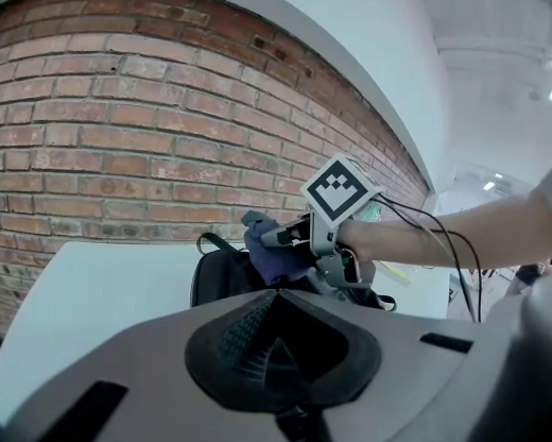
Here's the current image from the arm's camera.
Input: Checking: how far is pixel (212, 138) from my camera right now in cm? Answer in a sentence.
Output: Pixel (212, 138) appears at a camera distance of 37.1 cm.
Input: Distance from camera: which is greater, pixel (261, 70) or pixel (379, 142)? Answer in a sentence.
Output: Of pixel (261, 70) and pixel (379, 142), the one farther from the camera is pixel (379, 142).
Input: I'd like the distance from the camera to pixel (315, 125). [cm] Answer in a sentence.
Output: The camera sees pixel (315, 125) at a depth of 51.7 cm.
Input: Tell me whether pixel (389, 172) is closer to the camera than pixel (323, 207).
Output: Nope.
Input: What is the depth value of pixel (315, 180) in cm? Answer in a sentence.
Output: The estimated depth of pixel (315, 180) from the camera is 18.2 cm.
